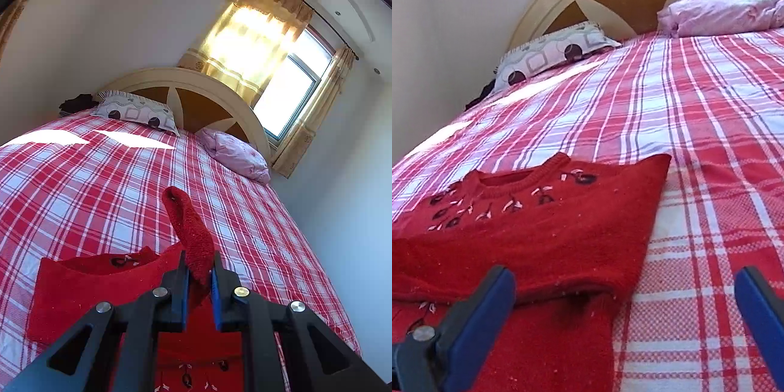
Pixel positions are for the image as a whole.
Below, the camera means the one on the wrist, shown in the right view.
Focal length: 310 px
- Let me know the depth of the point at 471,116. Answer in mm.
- approx. 937 millimeters
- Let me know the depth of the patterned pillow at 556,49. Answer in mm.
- approx. 1195 millimeters
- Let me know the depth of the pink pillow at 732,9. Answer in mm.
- approx. 892 millimeters
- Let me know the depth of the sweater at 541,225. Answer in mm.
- approx. 270 millimeters
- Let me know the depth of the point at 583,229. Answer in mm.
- approx. 227 millimeters
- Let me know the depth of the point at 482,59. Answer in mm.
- approx. 1801 millimeters
